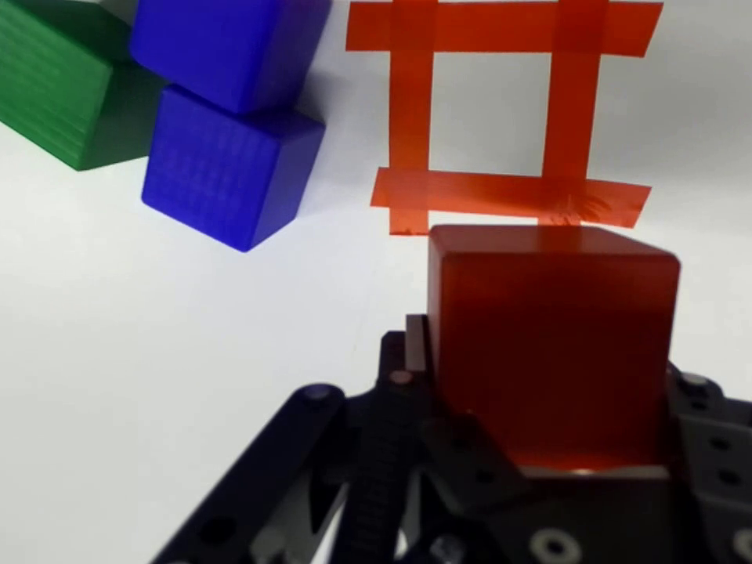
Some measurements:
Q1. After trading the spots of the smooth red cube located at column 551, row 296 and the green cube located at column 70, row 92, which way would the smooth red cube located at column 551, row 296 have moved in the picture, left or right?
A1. left

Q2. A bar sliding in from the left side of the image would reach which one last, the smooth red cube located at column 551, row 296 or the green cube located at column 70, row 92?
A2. the smooth red cube

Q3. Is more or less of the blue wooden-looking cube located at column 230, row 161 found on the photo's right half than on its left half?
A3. less

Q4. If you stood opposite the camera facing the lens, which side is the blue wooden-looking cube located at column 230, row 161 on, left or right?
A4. right

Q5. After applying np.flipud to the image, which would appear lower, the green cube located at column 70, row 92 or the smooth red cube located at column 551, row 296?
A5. the green cube

